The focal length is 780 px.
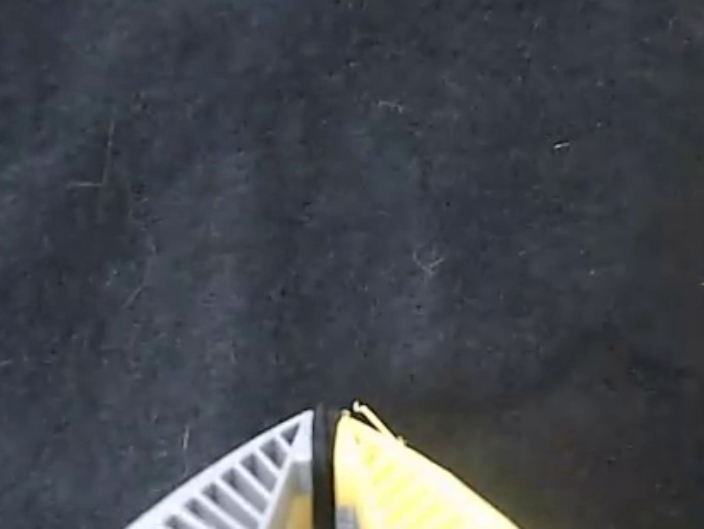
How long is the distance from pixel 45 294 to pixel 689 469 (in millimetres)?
118

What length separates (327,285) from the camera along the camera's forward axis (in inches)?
5.56

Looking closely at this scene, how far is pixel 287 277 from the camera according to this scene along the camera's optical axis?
142 mm

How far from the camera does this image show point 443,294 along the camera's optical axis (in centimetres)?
14.1

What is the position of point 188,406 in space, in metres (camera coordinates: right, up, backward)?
(-0.029, -0.025, -0.138)

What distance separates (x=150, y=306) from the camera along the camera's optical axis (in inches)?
5.53

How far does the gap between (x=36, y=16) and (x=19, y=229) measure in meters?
0.041

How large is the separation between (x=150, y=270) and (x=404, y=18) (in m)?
0.067

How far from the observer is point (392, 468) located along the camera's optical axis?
11.1 cm

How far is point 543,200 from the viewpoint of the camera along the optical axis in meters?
0.143

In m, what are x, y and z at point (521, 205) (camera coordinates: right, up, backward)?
(0.031, 0.011, -0.143)

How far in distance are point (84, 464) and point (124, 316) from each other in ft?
0.087

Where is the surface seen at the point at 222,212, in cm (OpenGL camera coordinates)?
(-2.4, 1.0, -14.3)

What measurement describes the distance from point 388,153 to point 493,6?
0.035m

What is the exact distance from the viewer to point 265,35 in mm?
149

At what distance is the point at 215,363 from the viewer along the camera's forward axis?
139 millimetres

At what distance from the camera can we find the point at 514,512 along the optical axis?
0.135m
